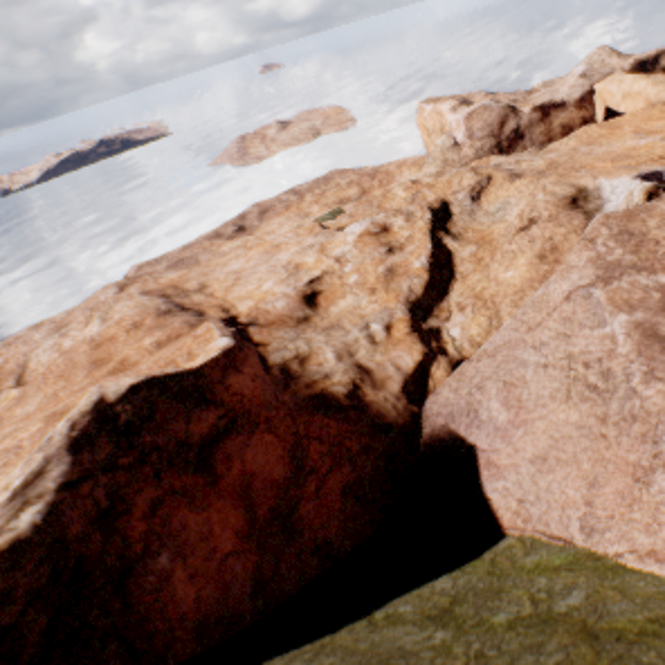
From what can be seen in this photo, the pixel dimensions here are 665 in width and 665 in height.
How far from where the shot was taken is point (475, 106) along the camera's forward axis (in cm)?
7003

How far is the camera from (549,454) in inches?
992

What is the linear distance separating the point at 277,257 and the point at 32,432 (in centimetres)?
2639

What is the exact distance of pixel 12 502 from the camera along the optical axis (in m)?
18.9

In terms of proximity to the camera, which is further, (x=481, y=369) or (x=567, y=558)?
(x=481, y=369)

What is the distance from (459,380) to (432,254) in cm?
1208

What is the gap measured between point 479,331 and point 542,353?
759cm

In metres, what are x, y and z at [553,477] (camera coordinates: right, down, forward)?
(7.53, 4.79, 24.40)

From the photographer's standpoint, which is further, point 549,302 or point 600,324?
point 549,302

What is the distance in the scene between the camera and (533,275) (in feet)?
118

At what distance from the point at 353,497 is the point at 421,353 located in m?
10.5

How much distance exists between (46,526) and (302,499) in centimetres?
877

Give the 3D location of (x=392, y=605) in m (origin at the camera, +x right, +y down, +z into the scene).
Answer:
(1.77, 6.90, 20.30)

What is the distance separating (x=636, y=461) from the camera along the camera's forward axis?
21.6 m

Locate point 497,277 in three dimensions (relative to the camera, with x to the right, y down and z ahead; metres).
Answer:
(9.11, -3.05, 38.63)

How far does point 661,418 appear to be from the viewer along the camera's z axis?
70.5ft

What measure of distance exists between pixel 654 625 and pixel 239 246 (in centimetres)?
4462

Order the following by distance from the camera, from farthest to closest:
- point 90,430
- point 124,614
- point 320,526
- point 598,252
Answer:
point 598,252
point 320,526
point 90,430
point 124,614

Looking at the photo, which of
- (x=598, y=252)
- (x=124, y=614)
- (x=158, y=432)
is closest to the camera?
(x=124, y=614)

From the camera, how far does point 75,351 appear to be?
40134mm

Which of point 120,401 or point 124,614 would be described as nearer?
point 124,614

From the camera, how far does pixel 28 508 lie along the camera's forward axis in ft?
60.4

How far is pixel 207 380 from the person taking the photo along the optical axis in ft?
80.8
